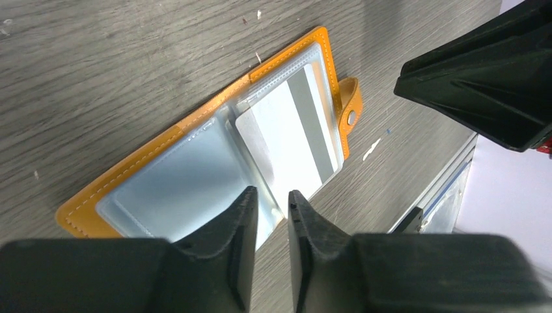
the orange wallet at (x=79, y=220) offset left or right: Left by 75 mm
